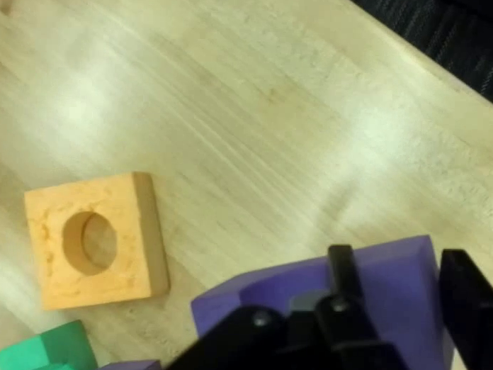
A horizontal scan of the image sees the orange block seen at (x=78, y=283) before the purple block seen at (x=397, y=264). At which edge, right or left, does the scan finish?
right

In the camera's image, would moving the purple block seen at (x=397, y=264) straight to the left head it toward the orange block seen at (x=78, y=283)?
yes

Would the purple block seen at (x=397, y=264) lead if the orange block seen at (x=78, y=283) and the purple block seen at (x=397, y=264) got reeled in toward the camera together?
yes

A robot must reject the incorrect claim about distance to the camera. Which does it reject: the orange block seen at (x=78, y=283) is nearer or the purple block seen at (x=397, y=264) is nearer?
the orange block is nearer

